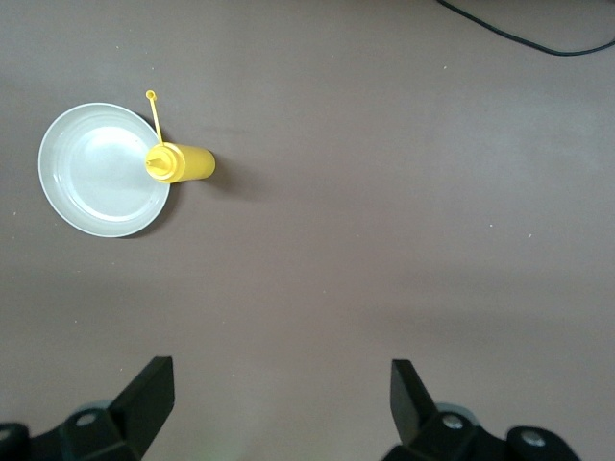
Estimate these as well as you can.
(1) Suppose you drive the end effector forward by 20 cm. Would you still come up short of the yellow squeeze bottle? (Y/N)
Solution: Y
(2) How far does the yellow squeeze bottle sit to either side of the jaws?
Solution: 14.3 cm left
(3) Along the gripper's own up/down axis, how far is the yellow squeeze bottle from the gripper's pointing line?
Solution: 10.8 cm up
